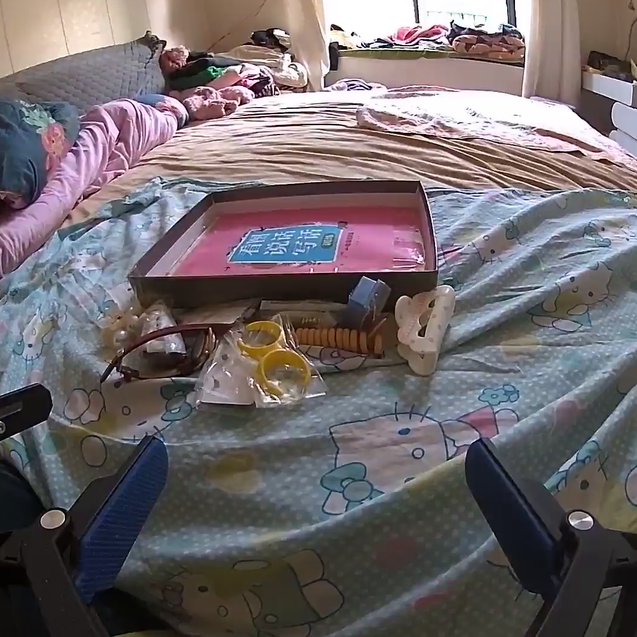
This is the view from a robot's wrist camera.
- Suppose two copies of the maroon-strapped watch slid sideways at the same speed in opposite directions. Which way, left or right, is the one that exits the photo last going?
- Right.
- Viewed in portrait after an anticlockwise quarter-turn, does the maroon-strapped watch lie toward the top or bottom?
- Bottom.
